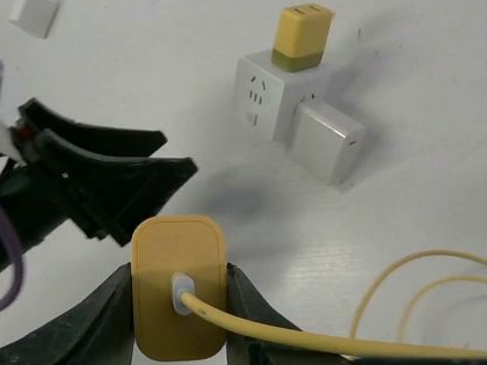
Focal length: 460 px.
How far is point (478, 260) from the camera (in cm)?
34.0
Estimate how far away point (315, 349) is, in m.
0.083
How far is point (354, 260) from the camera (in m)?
0.390
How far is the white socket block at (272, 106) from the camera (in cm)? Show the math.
Real span ≈ 5.9 cm
Edge pixels: (264, 137), (283, 71)
Apparent span = √((283 − 264)² + (137 − 71)²) = 69 px
Depth = focal length × real span / apparent span = 460 × 5.9 / 69 = 39.3 cm
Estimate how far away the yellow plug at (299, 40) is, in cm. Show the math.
Real span ≈ 5.2 cm
Edge pixels: (292, 71), (309, 4)
Apparent span = √((309 − 292)² + (71 − 4)²) = 69 px
Depth = focal length × real span / apparent span = 460 × 5.2 / 69 = 34.7 cm
